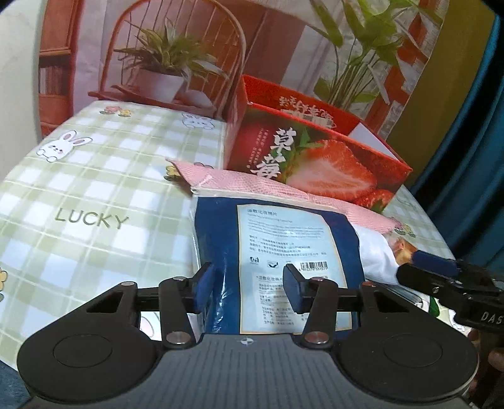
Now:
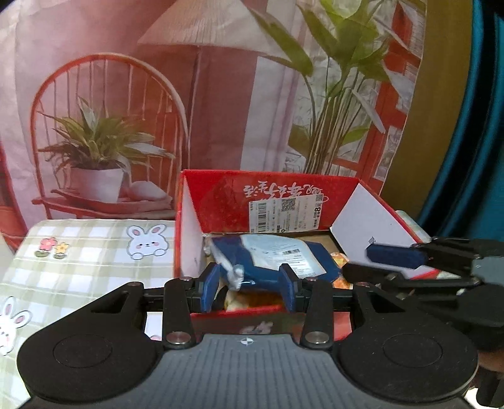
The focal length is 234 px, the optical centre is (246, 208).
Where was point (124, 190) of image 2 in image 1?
[179, 94]
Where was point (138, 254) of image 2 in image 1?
[193, 124]
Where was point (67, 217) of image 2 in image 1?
hidden
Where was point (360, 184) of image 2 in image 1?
[363, 125]
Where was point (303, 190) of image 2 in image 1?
[319, 113]
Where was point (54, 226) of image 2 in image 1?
[119, 102]
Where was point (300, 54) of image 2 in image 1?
[335, 31]
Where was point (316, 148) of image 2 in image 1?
[334, 99]
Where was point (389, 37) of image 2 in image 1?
[405, 36]
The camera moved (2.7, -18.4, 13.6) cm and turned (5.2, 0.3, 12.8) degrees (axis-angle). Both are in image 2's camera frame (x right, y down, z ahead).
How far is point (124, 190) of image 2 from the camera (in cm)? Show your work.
Match in image 1: (179, 94)
Lens distortion: too large to triangulate
Estimated depth: about 49.3 cm
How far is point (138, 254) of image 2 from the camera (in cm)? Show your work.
Match in image 1: (193, 124)
Lens distortion: too large to triangulate
Estimated depth: about 35.1 cm
